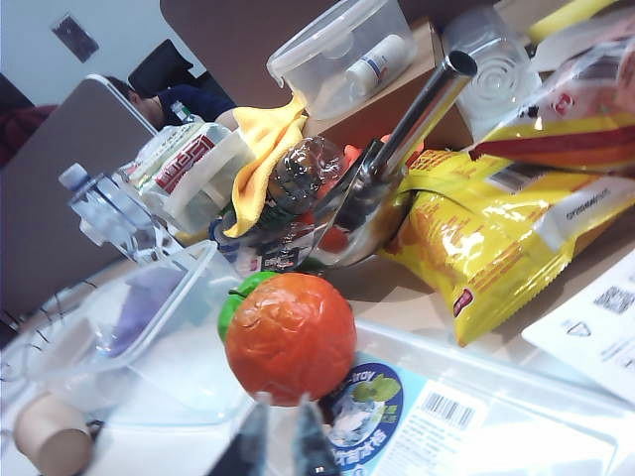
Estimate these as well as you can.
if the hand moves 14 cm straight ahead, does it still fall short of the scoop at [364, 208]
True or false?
true
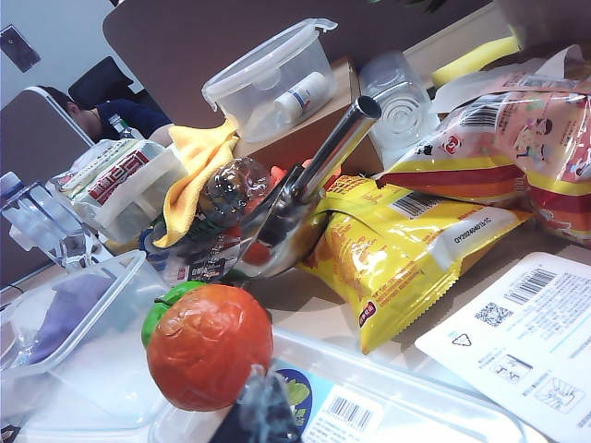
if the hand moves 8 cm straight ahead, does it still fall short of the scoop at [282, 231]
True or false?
true
